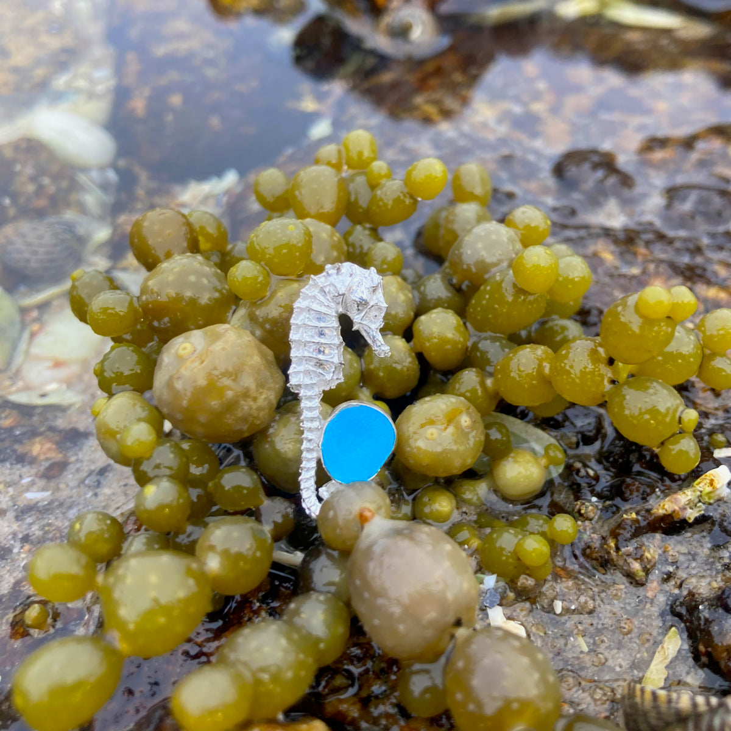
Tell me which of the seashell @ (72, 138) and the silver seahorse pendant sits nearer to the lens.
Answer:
the silver seahorse pendant
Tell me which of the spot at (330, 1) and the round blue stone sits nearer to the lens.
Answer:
the round blue stone
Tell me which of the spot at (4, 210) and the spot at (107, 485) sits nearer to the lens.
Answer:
the spot at (107, 485)
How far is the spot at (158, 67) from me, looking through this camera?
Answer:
about 10.1 inches
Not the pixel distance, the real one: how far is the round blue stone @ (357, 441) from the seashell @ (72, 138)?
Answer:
about 5.8 inches
